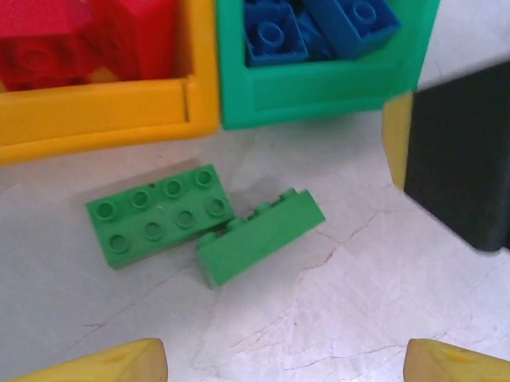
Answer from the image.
If you cut out the flat green brick located at x=159, y=226 and the tipped green brick located at x=261, y=235 and pasted them in a row keeping their left-to-right order, which would be leftmost, the tipped green brick located at x=261, y=235 or the flat green brick located at x=159, y=226? the flat green brick
To hold on to the flat green brick located at x=159, y=226 for as long as possible while panning, which way should the camera go, right or left? left
